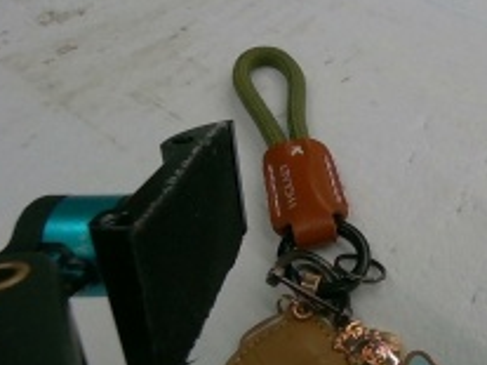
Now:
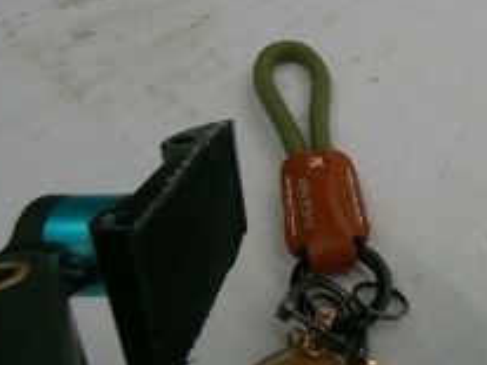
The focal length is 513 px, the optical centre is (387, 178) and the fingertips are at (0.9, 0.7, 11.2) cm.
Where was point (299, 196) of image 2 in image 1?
[282, 181]
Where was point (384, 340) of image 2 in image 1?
[366, 304]
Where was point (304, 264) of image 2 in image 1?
[289, 240]
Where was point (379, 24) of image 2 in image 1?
[349, 30]
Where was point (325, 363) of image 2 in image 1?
[313, 325]
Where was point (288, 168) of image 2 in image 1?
[269, 157]
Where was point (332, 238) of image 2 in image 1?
[314, 216]
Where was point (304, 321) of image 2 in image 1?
[291, 286]
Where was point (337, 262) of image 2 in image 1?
[319, 237]
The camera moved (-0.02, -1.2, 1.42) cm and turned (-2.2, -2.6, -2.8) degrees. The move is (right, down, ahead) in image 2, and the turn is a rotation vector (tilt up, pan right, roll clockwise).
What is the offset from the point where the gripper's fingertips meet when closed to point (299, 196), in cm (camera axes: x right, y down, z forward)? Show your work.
Same point in image 1: (282, 181)
Lens distortion: small
Without the rotation = (282, 181) rotated by (2.2, 2.6, 2.8) degrees = (306, 157)
Parallax in y = 157 - 196 = -39 px
Pixels from centre = 157 - 178 = -21 px
Depth = (focal length · move down - pixels from centre · move ahead) / parallax = (513 · (-1.2) - (-21) · 1.42) / (-39) = (-615.6 - (-29.82)) / (-39) = -585.78 / (-39) = 15.0 cm
Right of the camera = (x - centre x) · depth / focal length = (299 - 387) · 15.0 / 513 = -2.6 cm
Down from the camera = (y - centre y) · depth / focal length = (196 - 178) · 15.0 / 513 = 0.5 cm
From the fingertips = (right, down, depth) - fingertips = (-2.6, 0.5, 15.0) - (0.9, 0.7, 11.2) = (-3.5, -0.2, 3.8) cm
Is that point where the fingertips would close? no
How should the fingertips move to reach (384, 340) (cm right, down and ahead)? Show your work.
Same point in image 1: (366, 304)
Lens distortion: small
Without the rotation = (366, 304) rotated by (2.2, 2.6, 2.8) degrees = (384, 283)
Parallax in y = 283 - 340 = -57 px
Pixels from centre = 283 - 178 = 105 px
Depth = (focal length · move down - pixels from centre · move ahead) / parallax = (513 · (-1.2) - 105 · 1.42) / (-57) = (-615.6 - 149.1) / (-57) = -764.7 / (-57) = 13.4 cm
Right of the camera = (x - centre x) · depth / focal length = (384 - 387) · 13.4 / 513 = -0.1 cm
Down from the camera = (y - centre y) · depth / focal length = (340 - 178) · 13.4 / 513 = 4.2 cm
From the fingertips = (right, down, depth) - fingertips = (-0.1, 4.2, 13.4) - (0.9, 0.7, 11.2) = (-1.0, 3.5, 2.2) cm
Is that point where the fingertips would close? no
